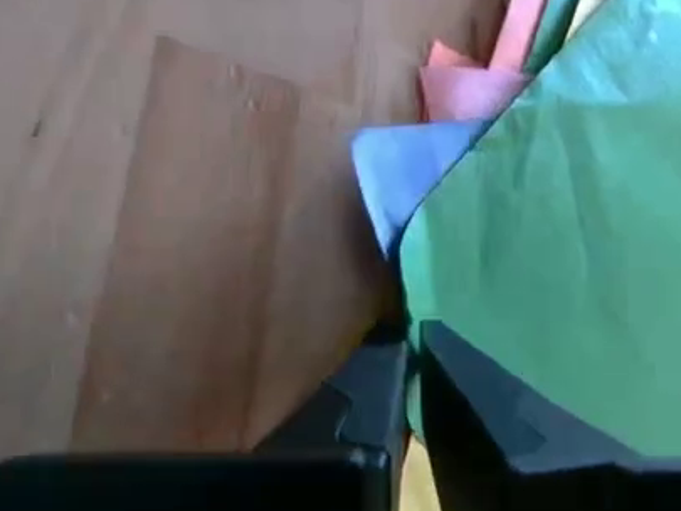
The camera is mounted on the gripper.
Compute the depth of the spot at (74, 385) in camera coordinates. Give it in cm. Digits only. 8.9
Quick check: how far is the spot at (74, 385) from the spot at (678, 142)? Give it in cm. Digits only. 16.7
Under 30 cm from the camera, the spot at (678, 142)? Yep.
